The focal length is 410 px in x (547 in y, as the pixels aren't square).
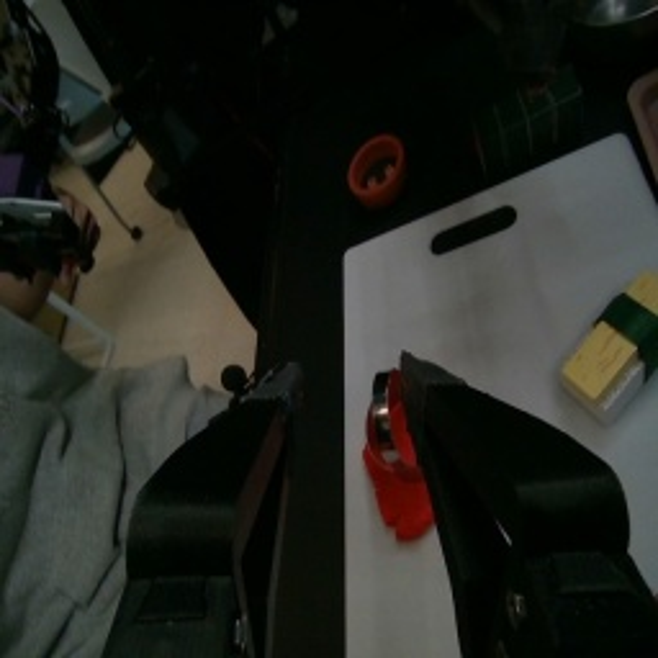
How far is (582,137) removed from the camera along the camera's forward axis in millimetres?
359

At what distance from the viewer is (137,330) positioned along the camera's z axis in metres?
1.718

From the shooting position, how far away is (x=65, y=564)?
1.204 feet

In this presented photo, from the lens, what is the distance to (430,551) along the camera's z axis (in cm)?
28.9

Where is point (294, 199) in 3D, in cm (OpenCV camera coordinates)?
(-5.0, -12.8, 54.0)

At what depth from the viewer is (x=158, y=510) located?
72 millimetres

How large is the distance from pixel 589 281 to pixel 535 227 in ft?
0.196

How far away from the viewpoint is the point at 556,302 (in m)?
0.315

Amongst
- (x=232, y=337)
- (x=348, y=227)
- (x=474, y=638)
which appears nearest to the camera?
(x=474, y=638)

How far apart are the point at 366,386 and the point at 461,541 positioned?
0.864 feet

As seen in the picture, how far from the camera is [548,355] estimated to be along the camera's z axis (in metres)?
0.302

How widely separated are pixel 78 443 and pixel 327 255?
30.1 centimetres

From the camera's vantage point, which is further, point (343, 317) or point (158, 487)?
point (343, 317)

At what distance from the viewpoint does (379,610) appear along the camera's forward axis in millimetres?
289

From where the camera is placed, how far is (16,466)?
14.49 inches

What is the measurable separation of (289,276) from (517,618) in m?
0.426

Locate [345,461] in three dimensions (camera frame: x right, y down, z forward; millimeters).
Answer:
(12, 87, 349)

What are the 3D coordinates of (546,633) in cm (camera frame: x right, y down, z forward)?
(3.4, 3.7, 6.4)

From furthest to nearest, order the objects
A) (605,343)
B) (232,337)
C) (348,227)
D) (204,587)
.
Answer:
(232,337)
(348,227)
(605,343)
(204,587)

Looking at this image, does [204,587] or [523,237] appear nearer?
[204,587]

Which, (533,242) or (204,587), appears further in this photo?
(533,242)

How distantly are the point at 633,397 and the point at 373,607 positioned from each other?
0.207 m

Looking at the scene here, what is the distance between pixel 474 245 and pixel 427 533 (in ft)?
0.646
